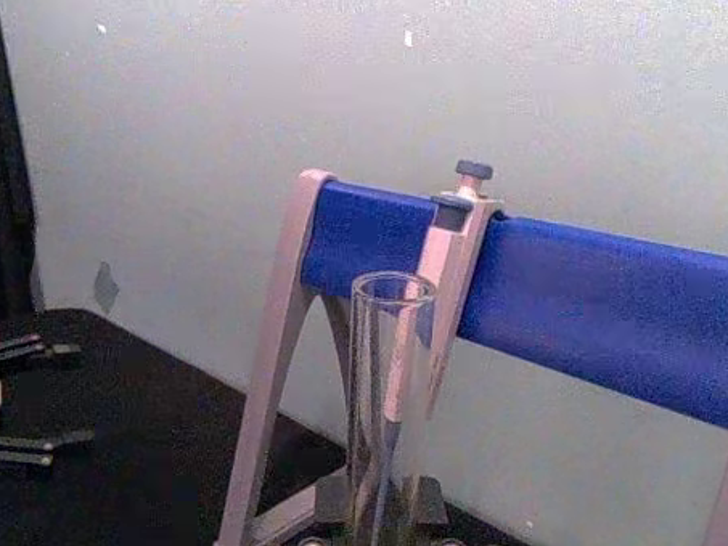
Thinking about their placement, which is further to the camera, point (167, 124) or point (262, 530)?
point (167, 124)

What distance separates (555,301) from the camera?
303mm

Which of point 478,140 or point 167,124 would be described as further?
point 167,124

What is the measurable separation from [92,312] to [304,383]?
41.9cm

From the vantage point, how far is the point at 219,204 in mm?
656

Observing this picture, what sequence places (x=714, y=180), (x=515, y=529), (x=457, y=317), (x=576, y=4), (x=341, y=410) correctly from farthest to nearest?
(x=341, y=410), (x=515, y=529), (x=576, y=4), (x=714, y=180), (x=457, y=317)

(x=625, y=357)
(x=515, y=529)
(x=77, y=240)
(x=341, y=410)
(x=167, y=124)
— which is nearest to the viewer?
(x=625, y=357)

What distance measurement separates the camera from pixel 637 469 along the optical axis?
0.417 metres

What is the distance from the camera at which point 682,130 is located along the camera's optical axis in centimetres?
36.8

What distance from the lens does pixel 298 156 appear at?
0.569 meters

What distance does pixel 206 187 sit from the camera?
66.4 cm

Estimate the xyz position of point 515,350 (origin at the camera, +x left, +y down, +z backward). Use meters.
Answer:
(-0.075, 0.039, -0.314)

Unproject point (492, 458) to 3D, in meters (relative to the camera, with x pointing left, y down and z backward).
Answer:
(-0.100, 0.144, -0.488)

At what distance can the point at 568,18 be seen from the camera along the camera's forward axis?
396mm

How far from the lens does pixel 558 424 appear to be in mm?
446

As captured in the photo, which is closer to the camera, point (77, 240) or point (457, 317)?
point (457, 317)

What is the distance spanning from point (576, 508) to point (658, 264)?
0.808 feet

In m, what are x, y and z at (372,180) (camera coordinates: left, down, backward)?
(-0.006, -0.075, -0.521)

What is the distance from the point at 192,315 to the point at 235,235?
5.34 inches

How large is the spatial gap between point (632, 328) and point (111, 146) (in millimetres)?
668

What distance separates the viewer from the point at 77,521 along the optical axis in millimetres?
466

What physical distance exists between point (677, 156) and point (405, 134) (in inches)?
7.67

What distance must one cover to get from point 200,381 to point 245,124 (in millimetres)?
287
